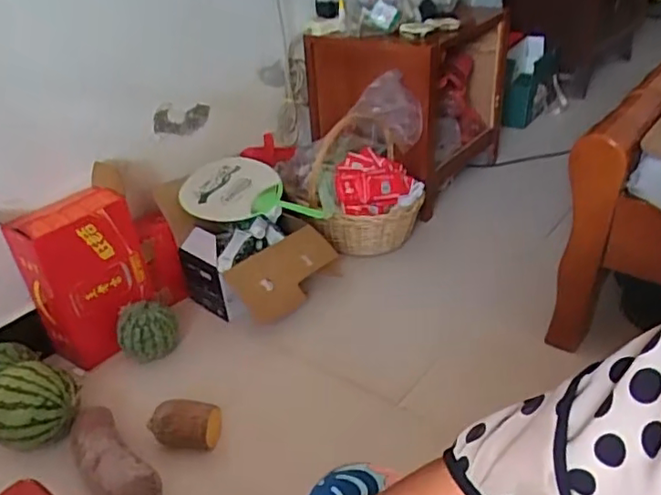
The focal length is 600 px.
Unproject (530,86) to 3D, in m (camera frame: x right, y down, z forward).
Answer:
(0.896, -0.723, 2.673)

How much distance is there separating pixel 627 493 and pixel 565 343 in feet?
3.488

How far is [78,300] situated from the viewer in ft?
4.187

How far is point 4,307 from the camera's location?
4.255 ft

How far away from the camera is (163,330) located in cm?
131.2

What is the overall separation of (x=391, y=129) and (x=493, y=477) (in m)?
1.458

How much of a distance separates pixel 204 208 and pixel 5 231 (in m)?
0.423

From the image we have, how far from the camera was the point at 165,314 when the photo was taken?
53.15 inches

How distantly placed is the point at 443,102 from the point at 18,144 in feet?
3.923

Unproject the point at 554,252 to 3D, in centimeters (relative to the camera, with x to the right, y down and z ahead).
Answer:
(62.0, 1.5, 162.8)

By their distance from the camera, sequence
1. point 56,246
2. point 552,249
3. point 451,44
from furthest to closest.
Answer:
point 451,44, point 552,249, point 56,246

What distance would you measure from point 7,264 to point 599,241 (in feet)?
3.948

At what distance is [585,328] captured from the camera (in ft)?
4.159

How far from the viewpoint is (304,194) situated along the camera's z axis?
5.568 feet

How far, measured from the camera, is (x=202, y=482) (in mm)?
1085

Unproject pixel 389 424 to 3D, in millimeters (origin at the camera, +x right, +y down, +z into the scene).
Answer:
(118, 353, 1177)

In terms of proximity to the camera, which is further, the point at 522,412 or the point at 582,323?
the point at 582,323

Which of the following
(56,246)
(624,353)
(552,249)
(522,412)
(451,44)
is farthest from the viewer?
(451,44)

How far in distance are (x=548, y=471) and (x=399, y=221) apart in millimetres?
1305

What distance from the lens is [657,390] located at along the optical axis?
10.75 inches

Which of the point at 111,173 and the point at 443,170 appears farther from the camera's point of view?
the point at 443,170

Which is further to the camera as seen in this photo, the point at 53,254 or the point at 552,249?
the point at 552,249

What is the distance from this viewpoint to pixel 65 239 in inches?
47.93
